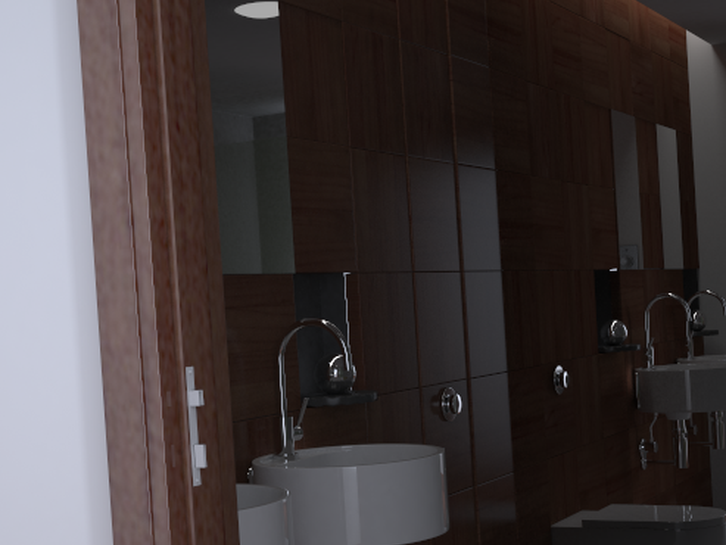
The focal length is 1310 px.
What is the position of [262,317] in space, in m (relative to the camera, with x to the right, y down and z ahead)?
(-0.22, 0.10, 2.91)

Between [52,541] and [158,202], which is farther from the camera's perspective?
[52,541]

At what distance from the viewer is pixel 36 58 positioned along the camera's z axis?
1.60m

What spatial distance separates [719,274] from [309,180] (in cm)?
135

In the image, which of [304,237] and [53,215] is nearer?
[53,215]

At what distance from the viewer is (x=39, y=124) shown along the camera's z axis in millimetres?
1597

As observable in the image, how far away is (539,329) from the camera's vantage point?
4073 mm

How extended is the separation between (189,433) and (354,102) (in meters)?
1.99

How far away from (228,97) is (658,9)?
1609mm

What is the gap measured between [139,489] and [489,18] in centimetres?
295

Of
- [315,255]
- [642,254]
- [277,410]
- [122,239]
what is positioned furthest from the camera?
[642,254]

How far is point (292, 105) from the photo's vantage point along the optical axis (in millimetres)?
3096

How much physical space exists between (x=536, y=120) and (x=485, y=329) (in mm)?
667

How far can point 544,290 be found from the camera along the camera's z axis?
407 cm

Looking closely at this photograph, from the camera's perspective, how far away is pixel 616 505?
3.96 m

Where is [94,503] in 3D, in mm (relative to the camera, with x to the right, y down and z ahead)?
(-325, 279, 1561)

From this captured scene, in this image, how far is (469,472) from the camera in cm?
383

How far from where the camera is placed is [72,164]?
1.57 m

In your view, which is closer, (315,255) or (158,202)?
(158,202)

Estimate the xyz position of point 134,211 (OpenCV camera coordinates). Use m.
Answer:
(-0.26, -0.07, 1.47)

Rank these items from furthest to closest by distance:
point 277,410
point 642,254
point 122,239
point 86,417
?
point 642,254, point 277,410, point 86,417, point 122,239

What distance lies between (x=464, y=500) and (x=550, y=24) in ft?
4.82

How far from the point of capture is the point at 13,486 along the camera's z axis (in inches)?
63.9
